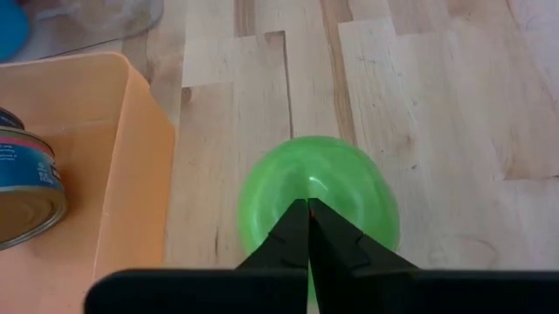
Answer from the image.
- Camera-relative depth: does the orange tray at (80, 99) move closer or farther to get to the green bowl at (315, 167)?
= closer
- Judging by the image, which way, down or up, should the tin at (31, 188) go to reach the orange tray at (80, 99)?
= up
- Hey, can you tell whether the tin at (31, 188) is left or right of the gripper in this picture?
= left
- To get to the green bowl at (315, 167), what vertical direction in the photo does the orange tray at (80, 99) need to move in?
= down
